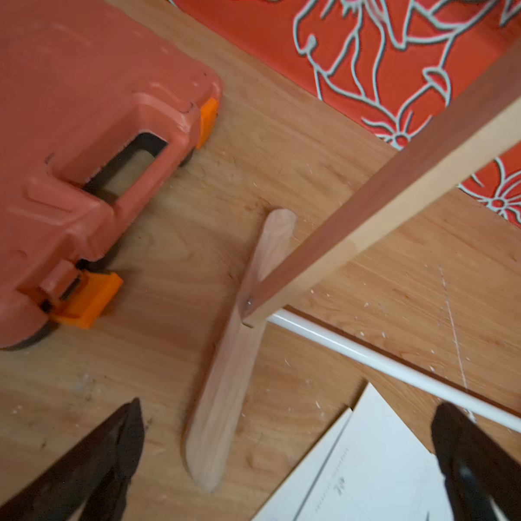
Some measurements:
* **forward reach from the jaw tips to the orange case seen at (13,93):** 5.9 in
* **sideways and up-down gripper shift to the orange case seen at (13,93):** 7.1 in left; 3.5 in up
